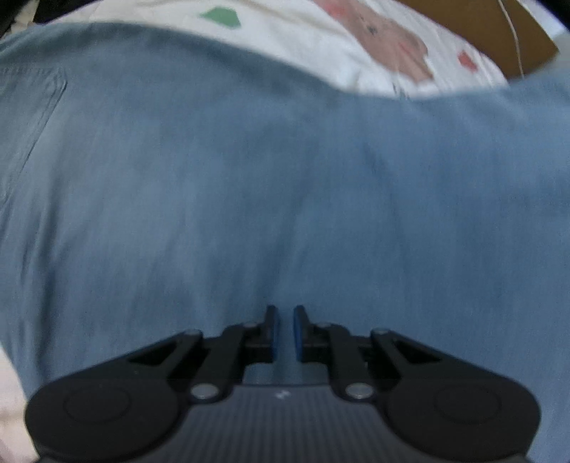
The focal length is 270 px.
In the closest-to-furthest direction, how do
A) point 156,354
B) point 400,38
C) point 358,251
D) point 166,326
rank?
point 156,354 < point 166,326 < point 358,251 < point 400,38

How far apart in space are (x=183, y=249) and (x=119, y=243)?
3.9cm

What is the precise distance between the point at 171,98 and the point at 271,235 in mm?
124

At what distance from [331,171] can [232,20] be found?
0.605 feet

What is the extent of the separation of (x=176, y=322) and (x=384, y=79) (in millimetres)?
268

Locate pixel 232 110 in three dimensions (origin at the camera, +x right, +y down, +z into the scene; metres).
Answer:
(-0.040, -0.092, 0.165)

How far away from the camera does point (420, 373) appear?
0.06 meters

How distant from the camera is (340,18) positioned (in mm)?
215

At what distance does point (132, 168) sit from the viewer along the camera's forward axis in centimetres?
13.8

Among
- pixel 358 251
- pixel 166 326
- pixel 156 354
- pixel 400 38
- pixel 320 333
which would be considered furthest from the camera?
pixel 400 38

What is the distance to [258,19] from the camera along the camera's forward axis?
0.613 ft

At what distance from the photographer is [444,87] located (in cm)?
23.8

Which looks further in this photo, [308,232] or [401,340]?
[308,232]

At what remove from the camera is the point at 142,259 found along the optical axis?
13.1cm

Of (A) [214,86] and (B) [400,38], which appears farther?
(B) [400,38]

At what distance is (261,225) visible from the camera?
0.501 ft

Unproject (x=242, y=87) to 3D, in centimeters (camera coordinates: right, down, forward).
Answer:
(-3.6, -11.6, 17.1)

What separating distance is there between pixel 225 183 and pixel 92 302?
0.11 m

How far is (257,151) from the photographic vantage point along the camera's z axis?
6.40 inches

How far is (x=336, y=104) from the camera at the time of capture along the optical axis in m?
0.19

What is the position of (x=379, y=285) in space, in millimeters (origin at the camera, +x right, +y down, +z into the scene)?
(58, 28, 163)

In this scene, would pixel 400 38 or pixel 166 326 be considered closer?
pixel 166 326
